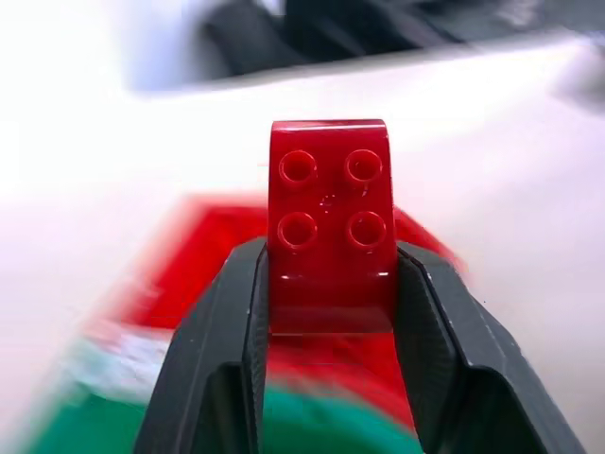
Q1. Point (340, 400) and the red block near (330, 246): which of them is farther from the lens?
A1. Point (340, 400)

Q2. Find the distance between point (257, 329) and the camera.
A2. 0.066 meters

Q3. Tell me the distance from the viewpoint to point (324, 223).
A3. 0.087 meters

